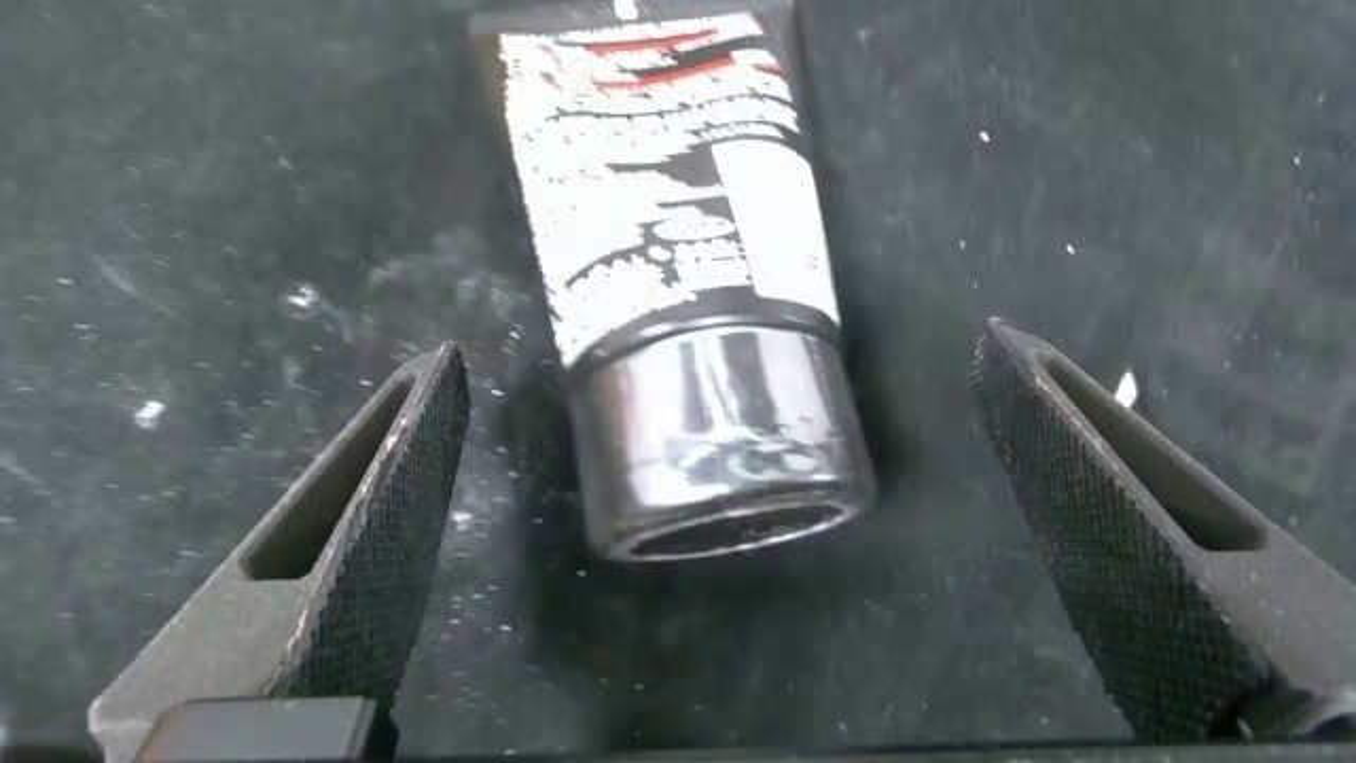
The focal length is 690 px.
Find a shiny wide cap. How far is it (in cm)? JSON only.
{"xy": [721, 444], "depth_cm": 9.9}
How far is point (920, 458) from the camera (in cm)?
14.6
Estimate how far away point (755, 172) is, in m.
0.12
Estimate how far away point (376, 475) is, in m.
0.09
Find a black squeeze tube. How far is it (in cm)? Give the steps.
Location: (668, 191)
Opposite edges: (547, 295), (825, 246)
Span in the image = √((825 − 547)² + (295 − 246)²) = 282 px
True span ≈ 4.9 cm
Distance from the camera = focal length × true span ÷ span in the image = 690 × 4.9 ÷ 282 = 12.0 cm
